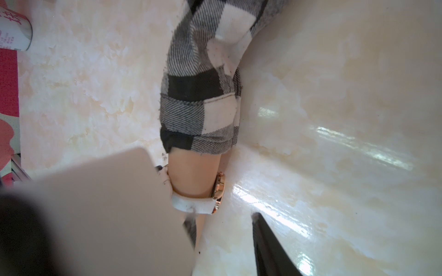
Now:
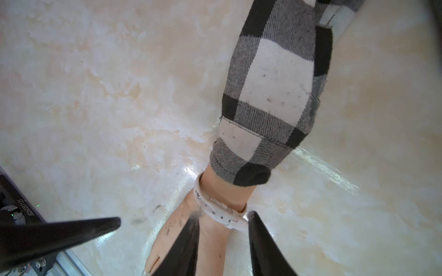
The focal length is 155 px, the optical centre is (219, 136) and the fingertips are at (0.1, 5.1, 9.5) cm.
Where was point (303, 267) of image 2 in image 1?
[329, 267]
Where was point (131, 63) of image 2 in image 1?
[121, 80]
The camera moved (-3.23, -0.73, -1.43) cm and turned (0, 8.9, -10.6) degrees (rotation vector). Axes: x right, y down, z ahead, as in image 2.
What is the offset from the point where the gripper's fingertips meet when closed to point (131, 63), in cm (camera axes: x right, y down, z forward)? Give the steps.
Match in image 1: (121, 80)
Lens distortion: small
With the camera's turn undone = (121, 80) rotated by (0, -8.9, 10.6) degrees = (98, 52)
Shift in x = 98 - 131 = -33 px
Pixels from centre = 98 - 219 = -121 px
Depth = (focal length · move right - pixels from centre · move ahead) / shift = (155 · (-3.23) - (-121) · (-1.43)) / (-33) = (-500.65 - 173.03) / (-33) = -673.68 / (-33) = 20.4 cm
Right of the camera ≈ -11.7 cm
Down from the camera ≈ -8.9 cm
From the fingertips = (right, down, depth) - fingertips = (-11.7, -8.9, 20.4) - (0.1, 5.1, 9.5) = (-11.8, -14.0, 10.9) cm
Would closing now pinch that exact spot? no
